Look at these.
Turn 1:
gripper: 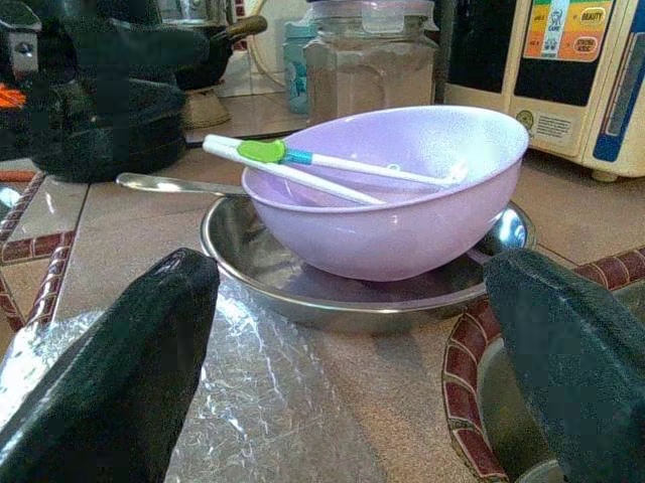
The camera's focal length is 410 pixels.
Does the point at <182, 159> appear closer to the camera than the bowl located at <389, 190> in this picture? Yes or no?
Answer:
no
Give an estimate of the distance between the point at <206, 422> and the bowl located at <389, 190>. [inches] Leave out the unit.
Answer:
6.4
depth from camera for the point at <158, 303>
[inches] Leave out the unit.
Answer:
2.7
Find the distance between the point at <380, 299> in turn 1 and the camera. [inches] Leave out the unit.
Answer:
8.3
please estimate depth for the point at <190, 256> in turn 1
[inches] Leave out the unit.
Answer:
3.6
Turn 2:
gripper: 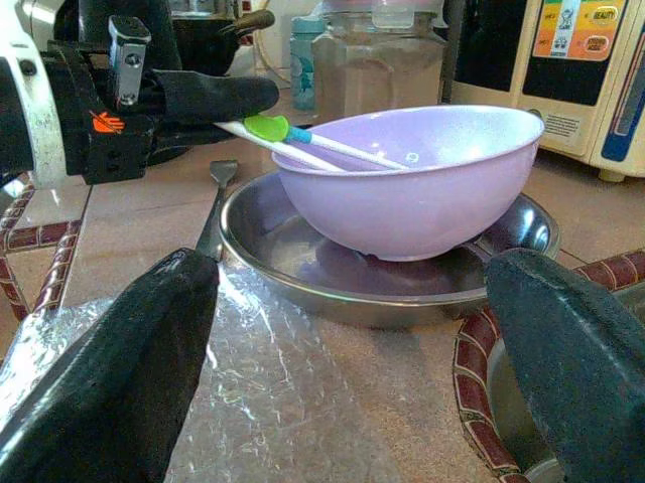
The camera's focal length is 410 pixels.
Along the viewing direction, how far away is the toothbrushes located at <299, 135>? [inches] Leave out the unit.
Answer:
9.1
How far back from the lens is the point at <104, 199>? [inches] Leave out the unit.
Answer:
13.0
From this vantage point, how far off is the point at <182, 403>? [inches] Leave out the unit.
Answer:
3.0
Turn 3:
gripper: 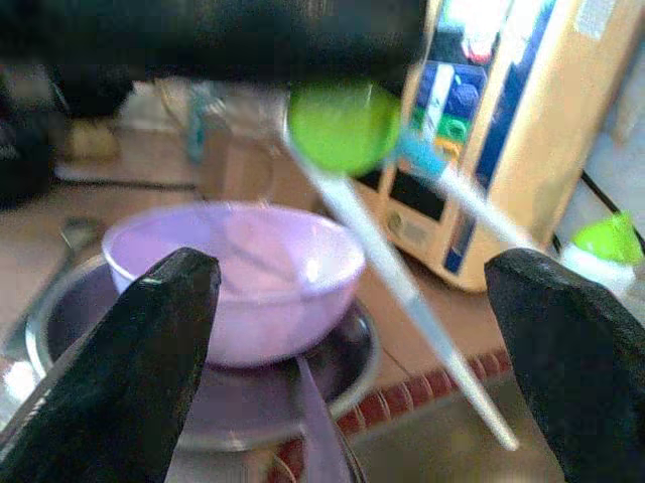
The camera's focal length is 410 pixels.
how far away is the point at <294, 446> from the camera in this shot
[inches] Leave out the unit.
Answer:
7.8
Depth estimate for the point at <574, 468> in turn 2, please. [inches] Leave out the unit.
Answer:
2.7
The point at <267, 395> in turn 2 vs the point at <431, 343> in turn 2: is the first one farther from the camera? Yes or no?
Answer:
no
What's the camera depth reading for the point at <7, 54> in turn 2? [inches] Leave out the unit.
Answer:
5.8
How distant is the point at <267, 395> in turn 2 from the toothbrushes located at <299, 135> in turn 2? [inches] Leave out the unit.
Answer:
5.6
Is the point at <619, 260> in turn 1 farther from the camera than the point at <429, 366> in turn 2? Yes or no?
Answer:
yes
